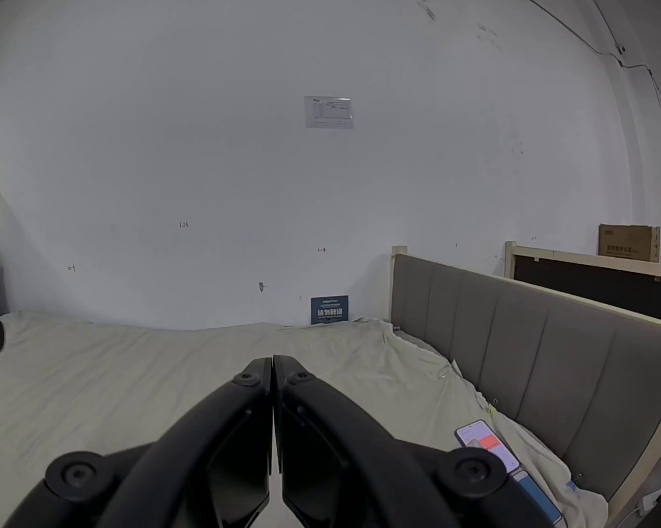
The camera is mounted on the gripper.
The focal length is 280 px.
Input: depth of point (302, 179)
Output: Roughly 117.9 cm.
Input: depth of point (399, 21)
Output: Roughly 116.5 cm.
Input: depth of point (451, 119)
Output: Roughly 131.3 cm.
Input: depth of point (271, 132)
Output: Roughly 111.4 cm.
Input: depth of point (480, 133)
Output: Roughly 137.0 cm.
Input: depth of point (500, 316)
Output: Roughly 59.4 cm.
